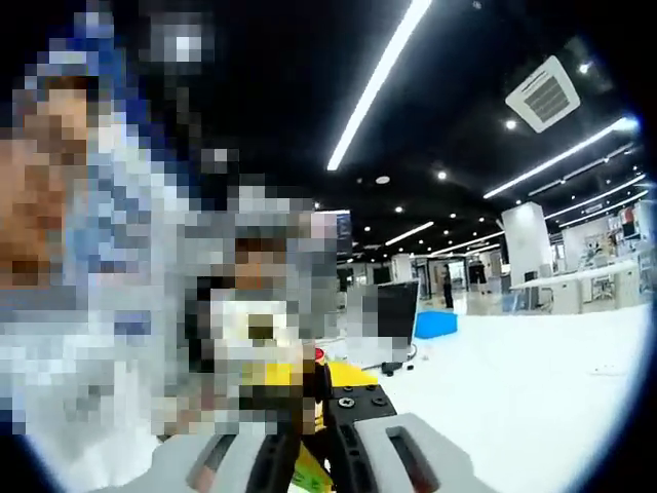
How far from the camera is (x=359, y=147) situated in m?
2.581

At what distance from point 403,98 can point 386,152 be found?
0.965 meters

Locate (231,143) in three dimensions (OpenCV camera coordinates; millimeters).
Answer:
(-1083, -1423, 2277)

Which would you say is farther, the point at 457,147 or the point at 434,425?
the point at 457,147

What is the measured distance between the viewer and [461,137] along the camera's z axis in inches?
86.41

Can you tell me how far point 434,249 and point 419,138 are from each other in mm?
3735

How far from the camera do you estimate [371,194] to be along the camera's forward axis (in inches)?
147.23

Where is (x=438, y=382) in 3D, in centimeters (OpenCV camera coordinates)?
(29.9, 31.0, 41.0)

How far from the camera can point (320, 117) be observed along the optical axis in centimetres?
205.7

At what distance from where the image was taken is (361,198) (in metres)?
3.846

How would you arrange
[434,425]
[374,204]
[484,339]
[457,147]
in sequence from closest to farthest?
1. [434,425]
2. [484,339]
3. [457,147]
4. [374,204]

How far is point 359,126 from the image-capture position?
2224mm

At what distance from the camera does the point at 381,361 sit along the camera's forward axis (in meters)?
0.637

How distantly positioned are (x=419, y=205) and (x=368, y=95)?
3.177 m

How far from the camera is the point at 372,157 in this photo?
279.3 cm

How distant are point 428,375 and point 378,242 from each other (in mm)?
5309

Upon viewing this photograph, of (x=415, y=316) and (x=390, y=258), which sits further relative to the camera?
(x=390, y=258)

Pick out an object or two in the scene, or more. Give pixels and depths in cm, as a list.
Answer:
- blue bin (435, 324): 84.4 cm
